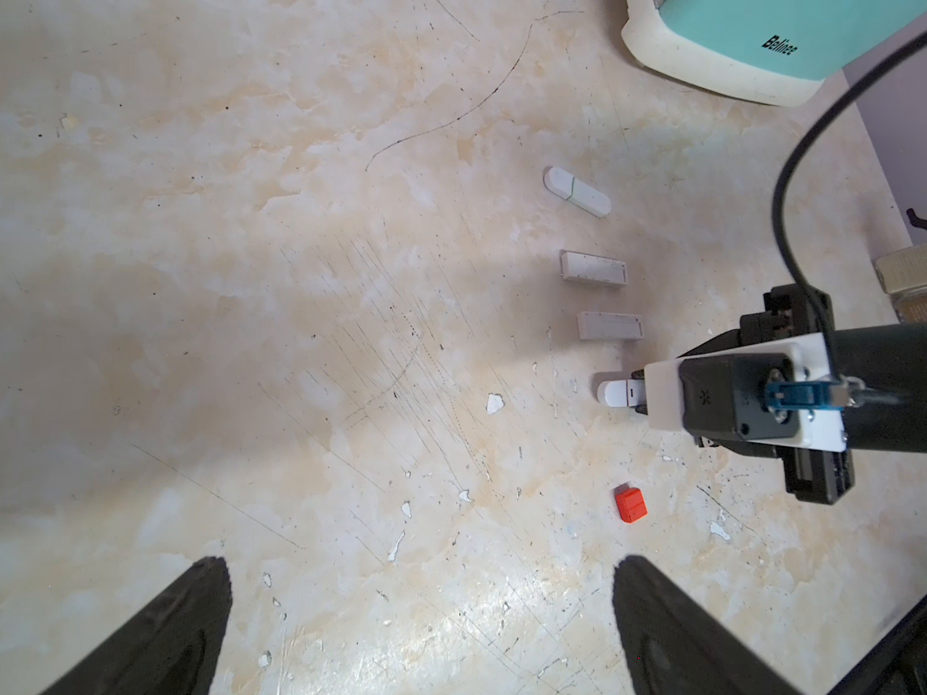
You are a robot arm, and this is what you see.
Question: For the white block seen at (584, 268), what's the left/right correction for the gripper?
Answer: 0.122 meters right.

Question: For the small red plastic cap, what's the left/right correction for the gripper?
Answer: 0.141 meters right.

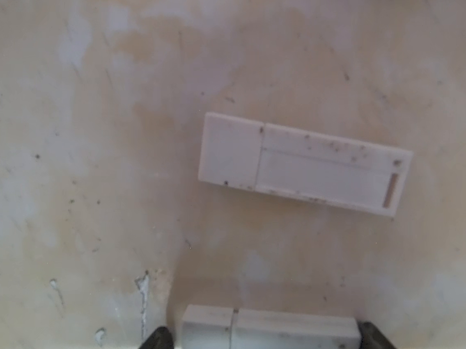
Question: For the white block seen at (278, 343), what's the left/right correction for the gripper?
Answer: 0.005 meters right.

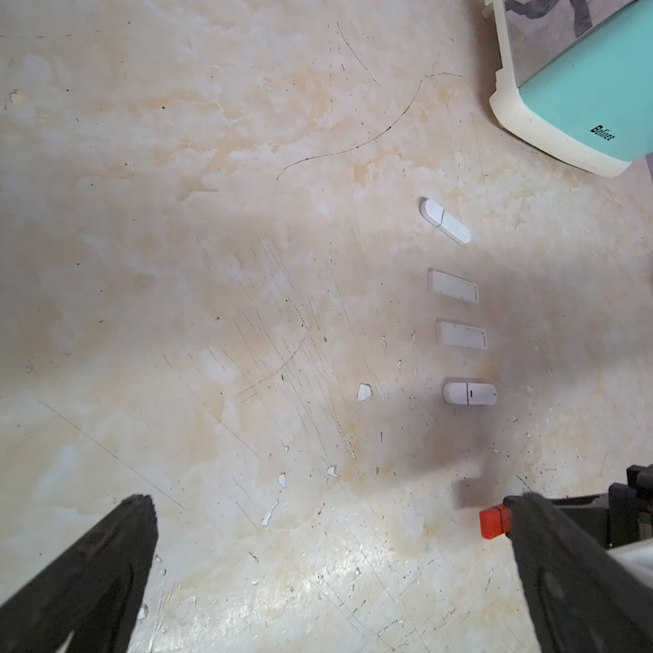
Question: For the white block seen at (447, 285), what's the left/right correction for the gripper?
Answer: 0.104 meters right.

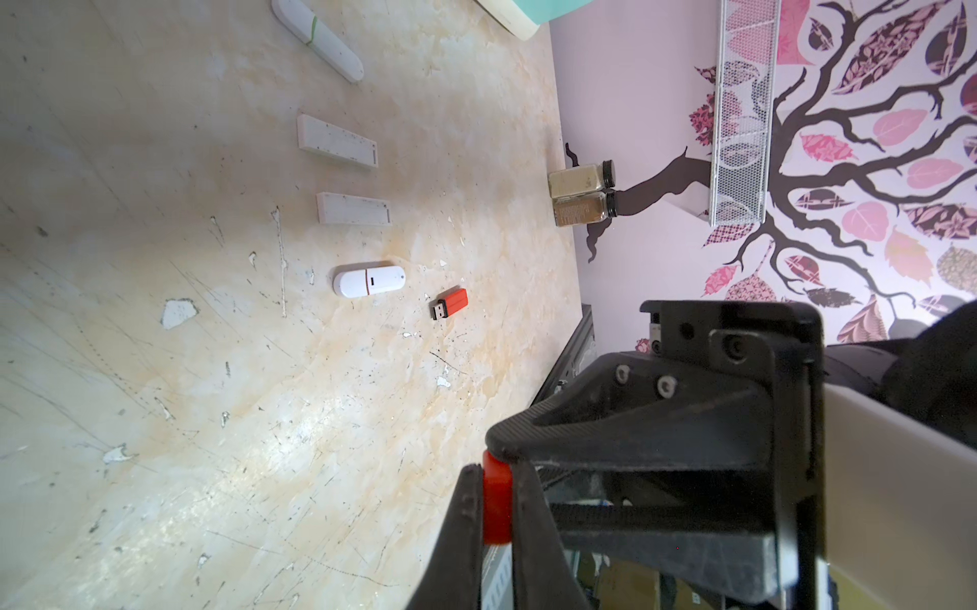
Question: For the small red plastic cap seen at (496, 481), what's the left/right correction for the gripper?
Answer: 0.001 meters right.

